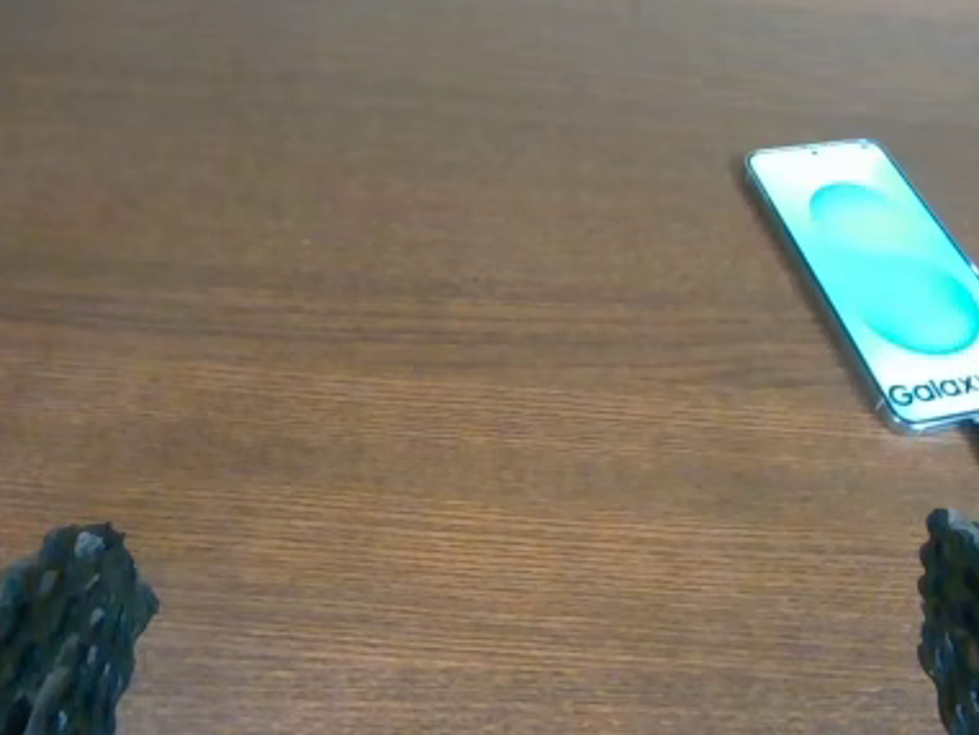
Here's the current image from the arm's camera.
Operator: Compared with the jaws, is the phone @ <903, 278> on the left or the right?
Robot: right
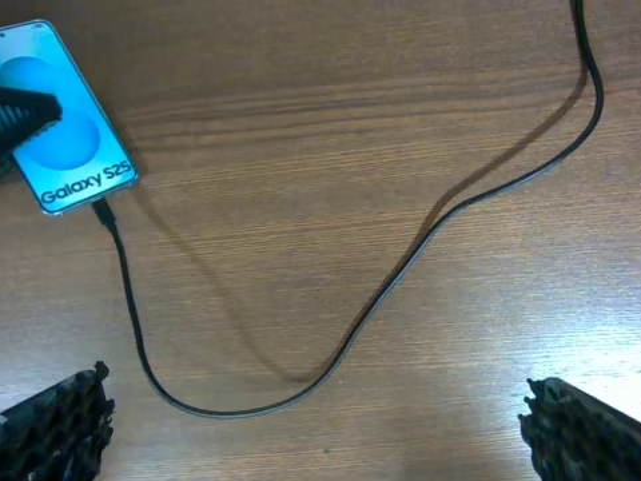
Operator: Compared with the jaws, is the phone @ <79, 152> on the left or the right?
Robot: left
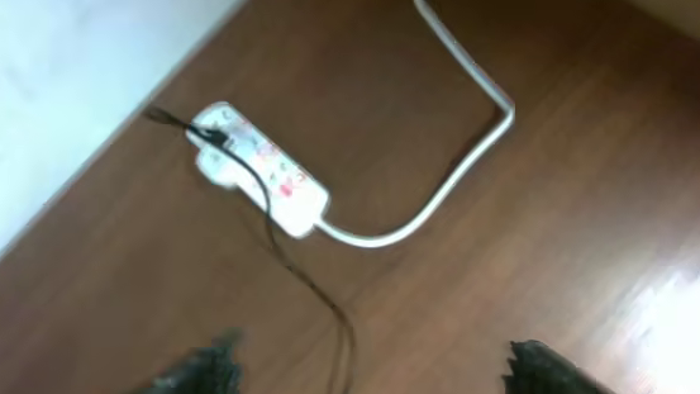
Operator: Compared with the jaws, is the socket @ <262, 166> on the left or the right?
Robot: left
